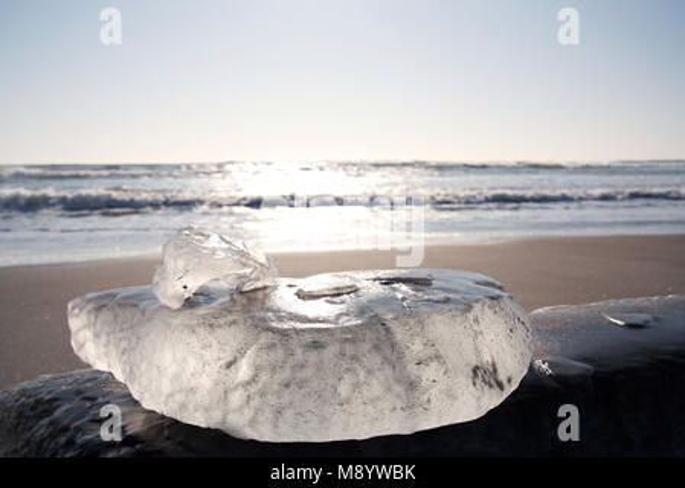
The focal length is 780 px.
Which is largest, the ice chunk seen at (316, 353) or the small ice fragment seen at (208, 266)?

the ice chunk

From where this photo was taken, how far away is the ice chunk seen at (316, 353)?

65.1 centimeters

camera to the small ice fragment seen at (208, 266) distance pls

69.6 centimeters

